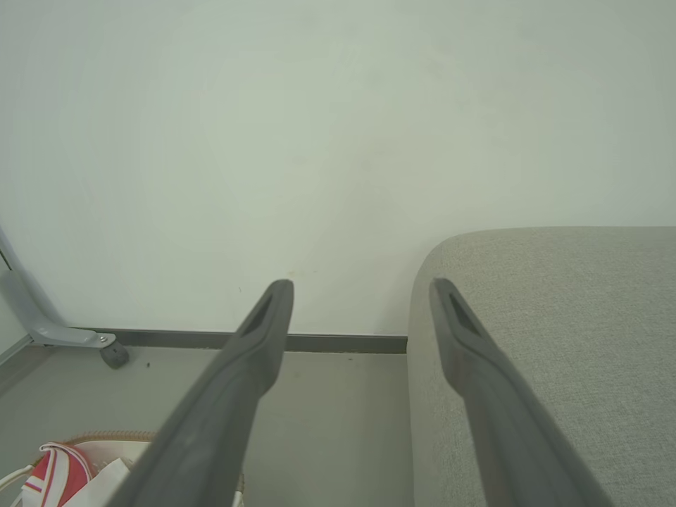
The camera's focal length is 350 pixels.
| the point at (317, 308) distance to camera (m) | 0.731 |
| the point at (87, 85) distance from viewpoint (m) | 0.601 |
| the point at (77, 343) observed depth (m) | 0.800 |
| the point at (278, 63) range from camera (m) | 0.531 |
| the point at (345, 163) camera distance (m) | 0.578 |
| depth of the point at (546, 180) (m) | 0.524 |
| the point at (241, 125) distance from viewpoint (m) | 0.583 |
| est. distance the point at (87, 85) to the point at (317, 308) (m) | 0.545 |
